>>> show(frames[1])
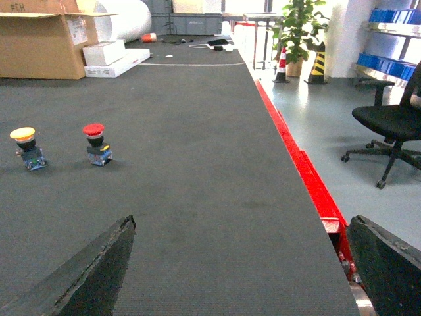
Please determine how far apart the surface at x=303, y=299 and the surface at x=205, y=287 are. Around 0.113 m.
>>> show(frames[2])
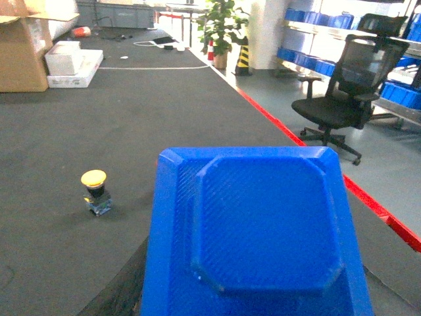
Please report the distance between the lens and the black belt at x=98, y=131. Around 0.778 m.
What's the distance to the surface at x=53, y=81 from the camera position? Around 1.034 m.
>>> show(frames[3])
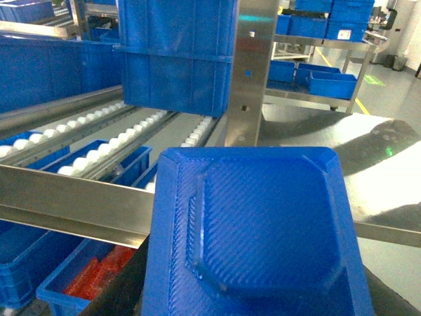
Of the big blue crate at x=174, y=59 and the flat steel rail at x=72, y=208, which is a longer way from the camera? The big blue crate.
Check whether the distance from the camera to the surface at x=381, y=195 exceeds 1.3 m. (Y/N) N.
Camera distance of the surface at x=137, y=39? Around 0.744 m.
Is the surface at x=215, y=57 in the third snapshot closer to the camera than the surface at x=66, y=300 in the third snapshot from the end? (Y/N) N.
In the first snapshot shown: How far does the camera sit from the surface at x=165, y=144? Around 0.638 m.
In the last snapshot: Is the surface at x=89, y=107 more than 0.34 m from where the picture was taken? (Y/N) Y.
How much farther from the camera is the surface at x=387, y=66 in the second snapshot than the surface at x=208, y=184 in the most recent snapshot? 1.981 m.
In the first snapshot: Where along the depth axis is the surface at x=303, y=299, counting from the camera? Around 0.302 m.
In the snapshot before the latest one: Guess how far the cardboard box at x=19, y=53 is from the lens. Around 0.911 m.
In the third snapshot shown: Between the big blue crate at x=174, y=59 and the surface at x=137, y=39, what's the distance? Around 0.116 m.
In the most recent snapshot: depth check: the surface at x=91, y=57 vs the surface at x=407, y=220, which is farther The surface at x=91, y=57.
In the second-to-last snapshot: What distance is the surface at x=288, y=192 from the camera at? Around 0.064 m.
